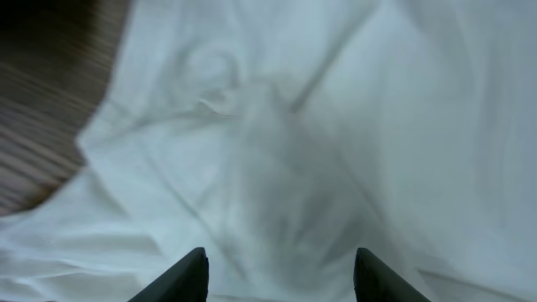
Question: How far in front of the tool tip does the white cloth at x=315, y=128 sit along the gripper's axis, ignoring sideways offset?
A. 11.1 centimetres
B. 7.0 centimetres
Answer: B. 7.0 centimetres

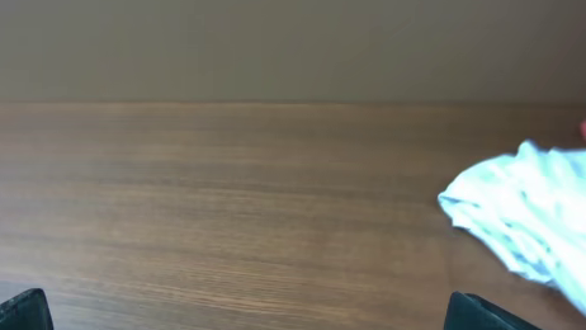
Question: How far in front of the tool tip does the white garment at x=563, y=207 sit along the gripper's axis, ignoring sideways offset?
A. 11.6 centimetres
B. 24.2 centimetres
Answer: B. 24.2 centimetres

